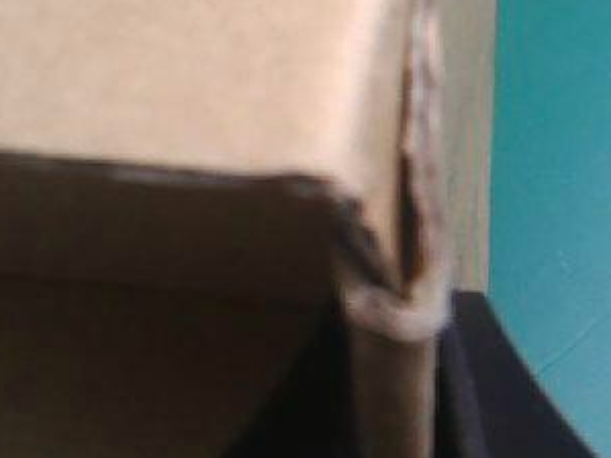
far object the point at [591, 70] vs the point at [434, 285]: point at [591, 70]
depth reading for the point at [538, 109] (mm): 300
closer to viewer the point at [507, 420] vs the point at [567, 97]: point at [507, 420]
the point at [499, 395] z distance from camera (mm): 96
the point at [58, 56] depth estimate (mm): 83
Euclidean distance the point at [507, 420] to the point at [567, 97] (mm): 225
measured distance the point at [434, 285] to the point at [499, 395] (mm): 14
